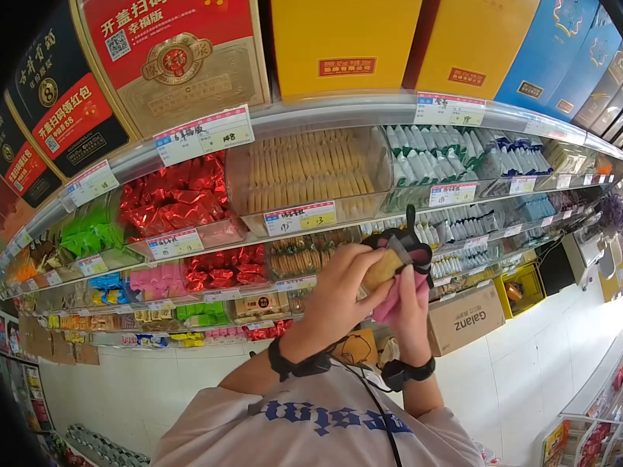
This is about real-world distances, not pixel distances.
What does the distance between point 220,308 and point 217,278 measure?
308mm

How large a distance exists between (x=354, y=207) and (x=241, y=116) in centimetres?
26.7

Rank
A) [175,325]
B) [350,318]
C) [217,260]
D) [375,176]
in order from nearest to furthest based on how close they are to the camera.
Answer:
[350,318]
[375,176]
[217,260]
[175,325]

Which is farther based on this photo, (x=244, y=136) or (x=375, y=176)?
(x=375, y=176)

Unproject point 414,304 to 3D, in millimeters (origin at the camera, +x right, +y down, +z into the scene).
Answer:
(133, 93, 281)

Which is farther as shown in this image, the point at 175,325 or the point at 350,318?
the point at 175,325

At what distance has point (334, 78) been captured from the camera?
18.4 cm

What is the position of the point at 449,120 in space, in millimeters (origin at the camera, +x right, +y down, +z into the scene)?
(159, -137, 225)

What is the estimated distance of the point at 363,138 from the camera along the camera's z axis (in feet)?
1.541

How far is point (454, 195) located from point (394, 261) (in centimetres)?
19.6

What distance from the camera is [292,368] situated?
31.2 cm

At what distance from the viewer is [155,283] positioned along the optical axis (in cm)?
61.4

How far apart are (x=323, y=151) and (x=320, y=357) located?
38.2 centimetres

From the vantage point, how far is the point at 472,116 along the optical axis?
0.220 metres

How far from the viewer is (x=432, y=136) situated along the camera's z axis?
38.5 cm

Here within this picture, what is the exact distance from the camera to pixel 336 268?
275 millimetres

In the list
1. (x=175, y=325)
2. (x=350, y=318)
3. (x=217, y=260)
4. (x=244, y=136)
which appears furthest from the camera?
(x=175, y=325)

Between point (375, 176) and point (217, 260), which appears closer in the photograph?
point (375, 176)

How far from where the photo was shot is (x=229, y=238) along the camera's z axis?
15.64 inches

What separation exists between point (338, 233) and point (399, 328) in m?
0.435

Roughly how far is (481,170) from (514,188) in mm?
88

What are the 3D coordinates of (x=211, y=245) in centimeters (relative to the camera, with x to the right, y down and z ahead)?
(-17.7, 2.0, 39.6)

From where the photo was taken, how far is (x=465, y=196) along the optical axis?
37.0cm
